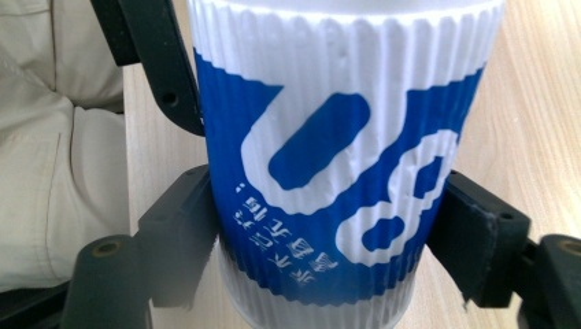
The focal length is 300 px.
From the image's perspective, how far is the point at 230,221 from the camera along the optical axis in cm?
7.1

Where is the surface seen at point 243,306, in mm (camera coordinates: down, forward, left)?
(41, 84, 13)

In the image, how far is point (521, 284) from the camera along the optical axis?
0.223ft

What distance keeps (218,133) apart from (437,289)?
196mm

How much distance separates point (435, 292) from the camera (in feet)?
0.637

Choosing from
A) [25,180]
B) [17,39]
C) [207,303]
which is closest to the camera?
[207,303]

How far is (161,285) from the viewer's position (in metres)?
0.069

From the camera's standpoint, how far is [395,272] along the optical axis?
0.073 m

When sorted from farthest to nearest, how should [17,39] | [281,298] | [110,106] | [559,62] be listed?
[110,106] → [17,39] → [559,62] → [281,298]

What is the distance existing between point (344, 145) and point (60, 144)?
318 mm

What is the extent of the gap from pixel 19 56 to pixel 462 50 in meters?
0.386

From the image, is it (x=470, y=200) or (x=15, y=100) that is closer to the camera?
(x=470, y=200)

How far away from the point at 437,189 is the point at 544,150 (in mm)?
216

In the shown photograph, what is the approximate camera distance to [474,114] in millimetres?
220

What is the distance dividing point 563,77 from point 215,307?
0.305m

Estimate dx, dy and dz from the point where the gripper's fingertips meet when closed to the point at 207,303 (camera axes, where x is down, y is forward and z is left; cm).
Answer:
(8.1, 7.2, 6.0)

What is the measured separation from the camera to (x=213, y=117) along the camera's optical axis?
0.197ft

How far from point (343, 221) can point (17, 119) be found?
340 mm

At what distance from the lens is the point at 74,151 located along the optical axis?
28.1 cm

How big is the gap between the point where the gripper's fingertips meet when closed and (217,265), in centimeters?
11.2

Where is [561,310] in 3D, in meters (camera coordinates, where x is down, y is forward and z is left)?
(0.026, 0.053, -0.048)

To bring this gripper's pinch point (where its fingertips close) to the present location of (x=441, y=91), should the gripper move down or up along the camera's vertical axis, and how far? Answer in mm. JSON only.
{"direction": "up", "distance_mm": 19}

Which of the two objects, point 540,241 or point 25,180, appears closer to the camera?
point 540,241

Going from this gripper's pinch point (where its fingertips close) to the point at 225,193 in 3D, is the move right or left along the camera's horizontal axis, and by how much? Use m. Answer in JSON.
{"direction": "left", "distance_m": 0.024}

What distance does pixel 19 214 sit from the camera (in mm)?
254

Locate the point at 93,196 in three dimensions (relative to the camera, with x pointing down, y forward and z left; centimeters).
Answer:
(3.0, 26.8, 17.8)
